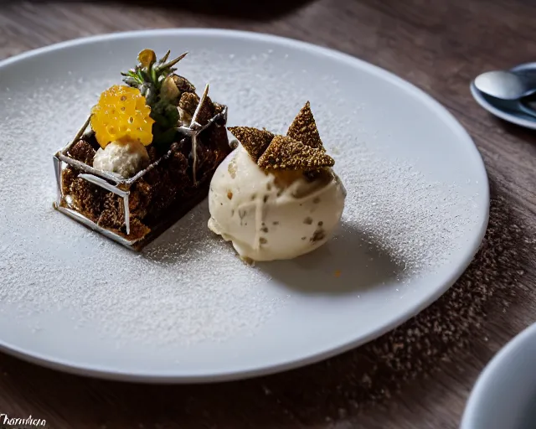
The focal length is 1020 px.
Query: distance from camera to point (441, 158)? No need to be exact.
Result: 46 cm
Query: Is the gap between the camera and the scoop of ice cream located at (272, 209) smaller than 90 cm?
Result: yes
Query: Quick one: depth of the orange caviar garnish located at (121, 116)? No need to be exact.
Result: 42 cm
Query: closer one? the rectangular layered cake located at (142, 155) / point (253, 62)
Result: the rectangular layered cake located at (142, 155)
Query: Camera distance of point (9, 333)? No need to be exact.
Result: 37 cm
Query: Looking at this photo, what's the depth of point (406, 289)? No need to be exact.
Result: 40 cm
